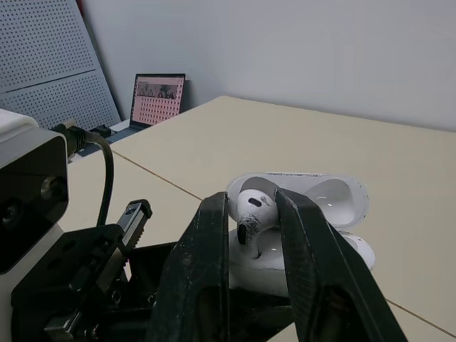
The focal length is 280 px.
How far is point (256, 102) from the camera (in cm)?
79.8
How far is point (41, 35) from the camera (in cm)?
116.3
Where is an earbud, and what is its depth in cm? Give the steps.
Position in the image: (257, 209)
Edge pixels: (257, 190), (257, 258)
Span in the image = 258 - 190 = 68 px
Actual span ≈ 2.3 cm
Distance from the camera = focal length · actual span / span in the image = 280 · 2.3 / 68 = 9.5 cm
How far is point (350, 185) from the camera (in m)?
0.096
